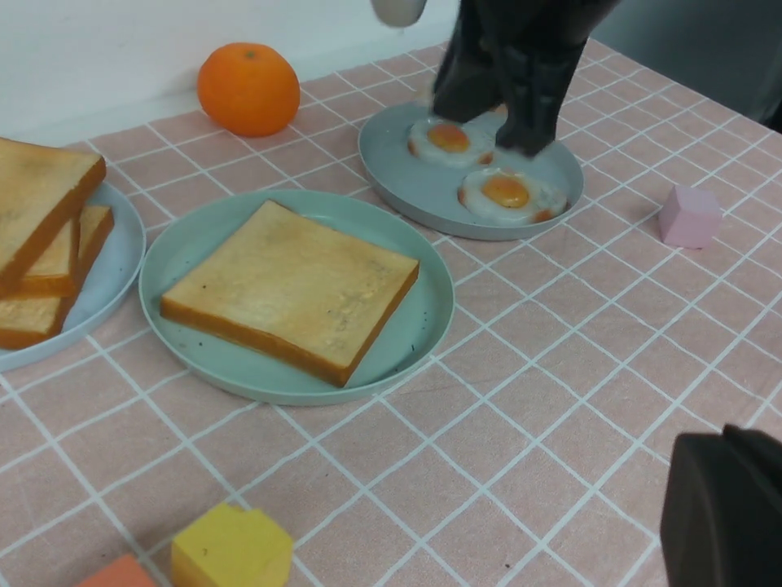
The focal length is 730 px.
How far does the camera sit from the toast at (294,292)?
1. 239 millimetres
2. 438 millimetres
2
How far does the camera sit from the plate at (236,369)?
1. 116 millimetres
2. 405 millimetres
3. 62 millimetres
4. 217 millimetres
2
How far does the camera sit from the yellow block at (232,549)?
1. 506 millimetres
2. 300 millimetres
2
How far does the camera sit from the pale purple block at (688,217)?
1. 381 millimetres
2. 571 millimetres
2
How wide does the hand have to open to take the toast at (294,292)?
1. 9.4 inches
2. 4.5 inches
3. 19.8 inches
2
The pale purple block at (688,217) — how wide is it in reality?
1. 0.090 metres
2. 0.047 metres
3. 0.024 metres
2
